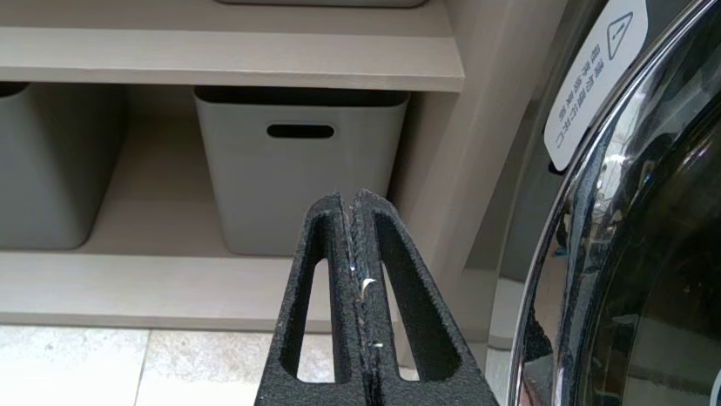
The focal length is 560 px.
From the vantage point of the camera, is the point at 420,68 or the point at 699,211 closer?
the point at 699,211

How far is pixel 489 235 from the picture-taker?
449mm

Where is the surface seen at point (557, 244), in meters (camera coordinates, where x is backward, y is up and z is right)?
(-0.317, -0.022, 0.104)

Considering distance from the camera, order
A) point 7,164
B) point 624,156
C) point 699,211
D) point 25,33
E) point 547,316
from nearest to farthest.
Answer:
1. point 699,211
2. point 624,156
3. point 547,316
4. point 25,33
5. point 7,164

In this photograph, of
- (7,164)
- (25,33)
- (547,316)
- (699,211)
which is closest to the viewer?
(699,211)

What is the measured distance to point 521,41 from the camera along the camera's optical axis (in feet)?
1.421

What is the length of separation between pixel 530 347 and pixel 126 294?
0.628 meters

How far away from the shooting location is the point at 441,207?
58.5 centimetres

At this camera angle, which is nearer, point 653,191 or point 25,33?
point 653,191

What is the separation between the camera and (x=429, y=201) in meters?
0.634

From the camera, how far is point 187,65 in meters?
0.502

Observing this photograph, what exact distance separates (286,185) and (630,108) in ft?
1.708

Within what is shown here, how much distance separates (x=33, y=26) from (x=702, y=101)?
1.784 ft

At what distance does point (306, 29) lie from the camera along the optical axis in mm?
554

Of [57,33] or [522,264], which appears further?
[57,33]

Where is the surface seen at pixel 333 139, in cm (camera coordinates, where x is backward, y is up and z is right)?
(-68.2, 7.5, -3.5)

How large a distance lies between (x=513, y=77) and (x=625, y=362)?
0.246 m

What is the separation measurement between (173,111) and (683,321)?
0.937 meters

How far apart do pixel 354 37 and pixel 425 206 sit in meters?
0.205

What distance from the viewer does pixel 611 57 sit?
0.277 metres

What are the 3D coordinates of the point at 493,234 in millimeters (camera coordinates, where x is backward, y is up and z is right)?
(-435, -24, 97)

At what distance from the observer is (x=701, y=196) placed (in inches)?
9.19

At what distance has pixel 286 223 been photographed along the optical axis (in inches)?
31.46
